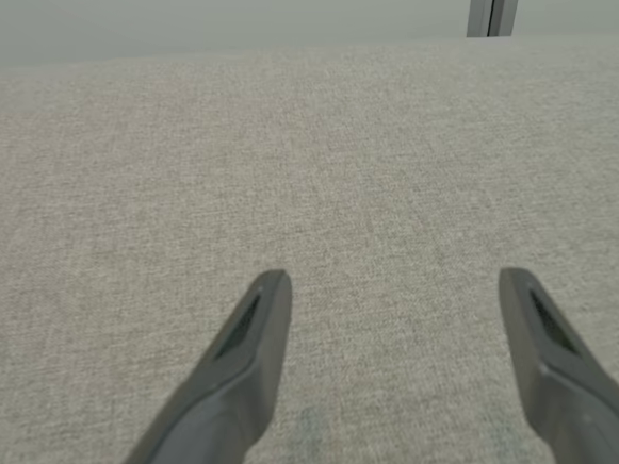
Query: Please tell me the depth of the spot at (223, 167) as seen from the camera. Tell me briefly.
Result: 22.2 cm.
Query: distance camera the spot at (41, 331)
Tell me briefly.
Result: It's roughly 16.5 cm from the lens.
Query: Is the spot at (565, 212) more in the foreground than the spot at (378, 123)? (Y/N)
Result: Y
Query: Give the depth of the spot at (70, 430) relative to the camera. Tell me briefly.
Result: 14.0 cm from the camera.
